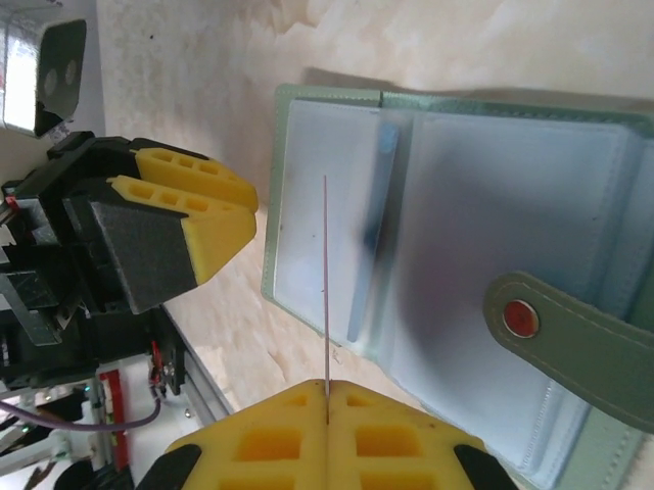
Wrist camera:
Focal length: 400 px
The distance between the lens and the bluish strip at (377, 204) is 15.4 cm.
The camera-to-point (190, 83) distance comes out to 30.1 cm.
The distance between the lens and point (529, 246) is 11.1 cm.
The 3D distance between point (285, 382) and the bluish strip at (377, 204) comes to 13.5 cm.
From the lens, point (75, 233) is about 17.1 cm away.
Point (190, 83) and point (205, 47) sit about 3.9 cm from each other.
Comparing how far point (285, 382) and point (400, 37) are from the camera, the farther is point (285, 382).
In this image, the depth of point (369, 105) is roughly 15.2 cm.
